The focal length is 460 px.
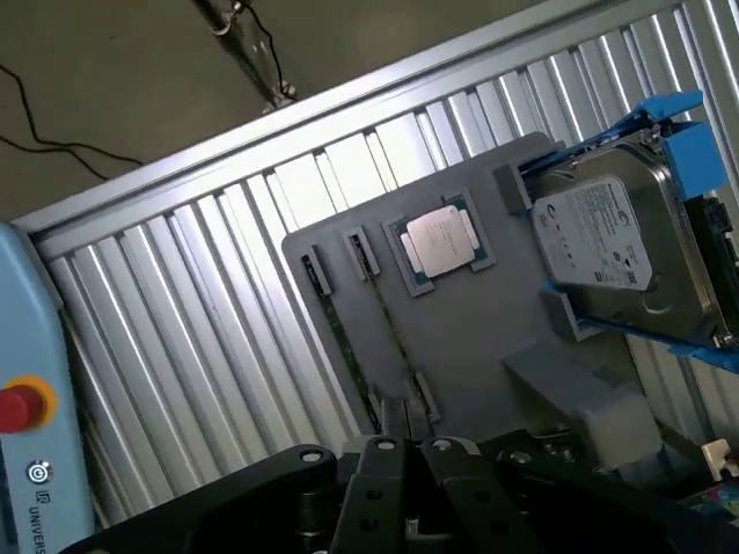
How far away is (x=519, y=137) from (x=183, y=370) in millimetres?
303

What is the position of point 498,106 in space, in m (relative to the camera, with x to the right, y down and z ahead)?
(0.094, -0.124, 0.331)

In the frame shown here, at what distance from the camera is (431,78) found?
13.18 inches

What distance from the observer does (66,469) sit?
308 millimetres

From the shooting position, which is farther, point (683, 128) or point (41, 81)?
point (41, 81)

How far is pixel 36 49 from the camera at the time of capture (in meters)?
1.143

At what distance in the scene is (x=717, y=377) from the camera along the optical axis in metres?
0.347

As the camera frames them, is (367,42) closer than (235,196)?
No

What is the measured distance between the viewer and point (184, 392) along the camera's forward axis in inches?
13.45

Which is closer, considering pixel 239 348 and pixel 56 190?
pixel 239 348

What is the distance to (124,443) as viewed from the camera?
0.343 metres

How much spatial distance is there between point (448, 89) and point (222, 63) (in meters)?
0.998

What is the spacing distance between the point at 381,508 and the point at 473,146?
29.4cm

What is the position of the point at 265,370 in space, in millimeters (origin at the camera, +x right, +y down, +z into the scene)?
(-78, 70, 342)

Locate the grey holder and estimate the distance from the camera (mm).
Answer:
[485,348], 333 mm

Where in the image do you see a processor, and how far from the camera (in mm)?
(445, 242), 315 mm

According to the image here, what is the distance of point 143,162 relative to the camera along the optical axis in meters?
1.139

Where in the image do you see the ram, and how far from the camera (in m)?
(343, 337), 0.328 m

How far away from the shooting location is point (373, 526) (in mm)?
75

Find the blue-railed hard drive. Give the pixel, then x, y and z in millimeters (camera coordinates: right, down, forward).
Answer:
(613,242), at (125, -17, 232)

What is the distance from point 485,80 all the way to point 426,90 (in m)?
0.044
